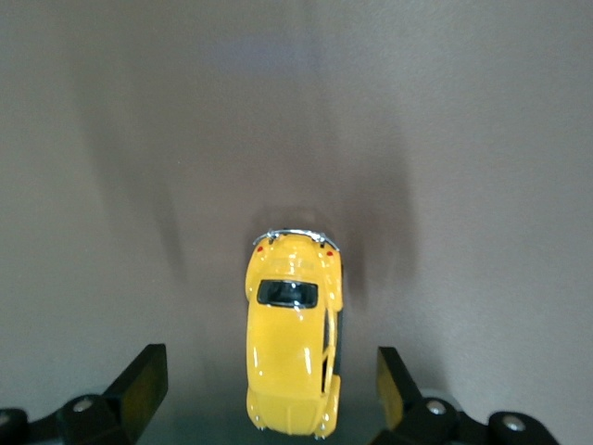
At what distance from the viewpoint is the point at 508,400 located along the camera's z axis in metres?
0.177

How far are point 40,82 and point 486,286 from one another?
0.792ft

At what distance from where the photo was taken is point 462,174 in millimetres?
157

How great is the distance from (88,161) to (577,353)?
0.258 m

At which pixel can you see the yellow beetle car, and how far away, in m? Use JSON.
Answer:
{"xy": [294, 335], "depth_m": 0.152}

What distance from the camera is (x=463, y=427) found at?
9.9 cm

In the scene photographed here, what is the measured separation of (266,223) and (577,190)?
0.138 m

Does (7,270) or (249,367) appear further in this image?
(7,270)

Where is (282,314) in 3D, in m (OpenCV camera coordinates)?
(-0.007, 0.038, 0.151)

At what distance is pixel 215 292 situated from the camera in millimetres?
190

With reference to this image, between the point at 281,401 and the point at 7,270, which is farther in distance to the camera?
the point at 7,270

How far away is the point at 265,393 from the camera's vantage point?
16.0 centimetres

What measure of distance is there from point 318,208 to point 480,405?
0.130 meters

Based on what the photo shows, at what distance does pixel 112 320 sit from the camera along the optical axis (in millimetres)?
205

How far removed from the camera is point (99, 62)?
17.3 cm

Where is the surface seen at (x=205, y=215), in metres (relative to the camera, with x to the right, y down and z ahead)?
(-0.047, -0.004, 0.181)

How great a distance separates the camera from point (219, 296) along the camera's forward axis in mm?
190
